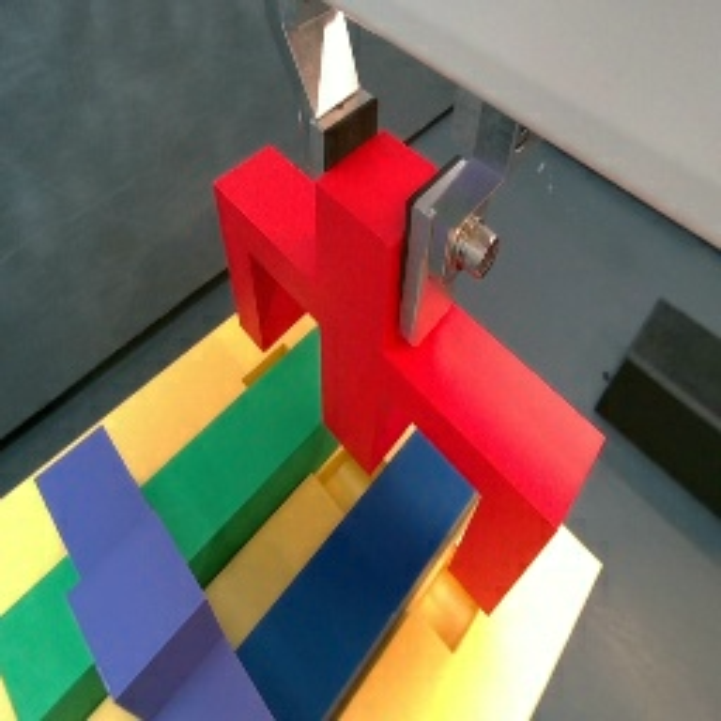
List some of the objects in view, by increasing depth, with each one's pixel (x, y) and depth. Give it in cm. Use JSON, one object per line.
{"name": "blue block", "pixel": [150, 629], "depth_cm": 12.9}
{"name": "purple block", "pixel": [142, 615], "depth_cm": 13.0}
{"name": "green block", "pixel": [49, 671], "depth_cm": 16.3}
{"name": "blue block", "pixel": [322, 632], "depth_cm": 17.5}
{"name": "purple block", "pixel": [94, 502], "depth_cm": 17.9}
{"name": "yellow board", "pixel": [502, 666], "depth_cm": 19.9}
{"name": "green block", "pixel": [232, 477], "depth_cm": 20.5}
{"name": "yellow board", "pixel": [263, 570], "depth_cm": 21.2}
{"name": "yellow board", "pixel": [147, 429], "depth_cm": 24.4}
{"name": "black block", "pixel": [666, 395], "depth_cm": 29.0}

